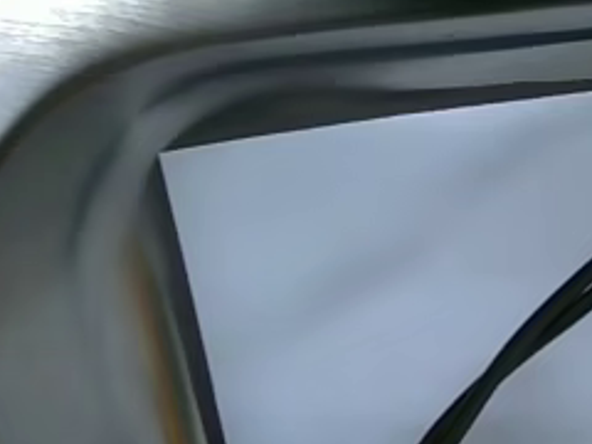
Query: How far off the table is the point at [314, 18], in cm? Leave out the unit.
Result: 3.1
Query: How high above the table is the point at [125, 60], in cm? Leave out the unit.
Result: 3.0
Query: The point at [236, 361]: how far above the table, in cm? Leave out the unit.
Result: 0.0
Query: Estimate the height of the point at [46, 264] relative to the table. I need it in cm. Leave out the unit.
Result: 1.7
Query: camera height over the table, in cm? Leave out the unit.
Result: 10.7
